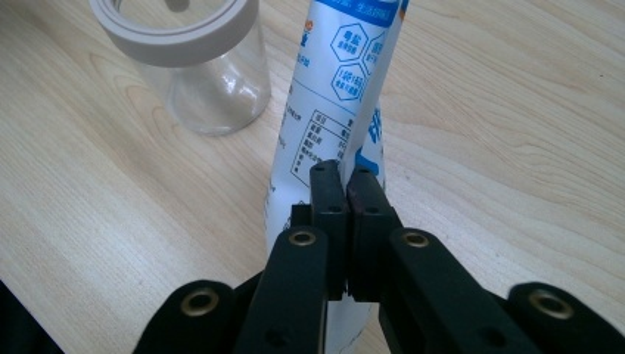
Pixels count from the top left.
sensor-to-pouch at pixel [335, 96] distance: 10.8 centimeters
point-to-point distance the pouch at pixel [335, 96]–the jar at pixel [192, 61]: 8.4 centimeters
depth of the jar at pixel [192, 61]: 15.3 centimeters
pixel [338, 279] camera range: 8.1 centimeters
